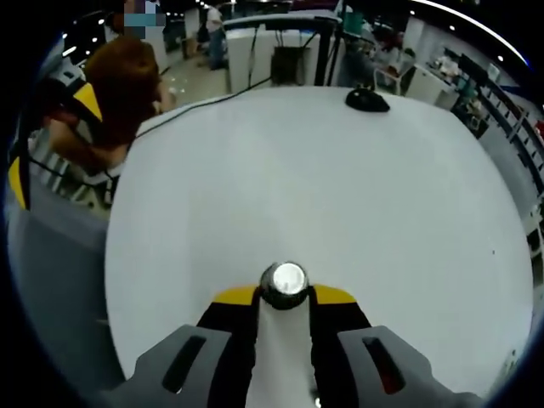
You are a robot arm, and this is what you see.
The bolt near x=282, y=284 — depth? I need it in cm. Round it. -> Measured from the camera, the bolt near x=282, y=284 is 8 centimeters away.
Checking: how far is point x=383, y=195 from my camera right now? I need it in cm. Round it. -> The distance from the camera to point x=383, y=195 is 19 centimeters.
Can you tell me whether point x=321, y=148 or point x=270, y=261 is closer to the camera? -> Of point x=321, y=148 and point x=270, y=261, the lower depth value goes to point x=270, y=261.
